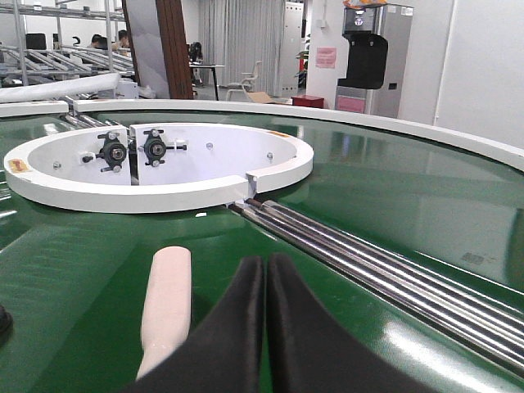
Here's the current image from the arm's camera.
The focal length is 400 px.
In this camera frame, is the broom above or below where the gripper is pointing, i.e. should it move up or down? down
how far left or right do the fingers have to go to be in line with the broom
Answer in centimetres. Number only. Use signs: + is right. -7.7
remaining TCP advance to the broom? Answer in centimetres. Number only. 17.0
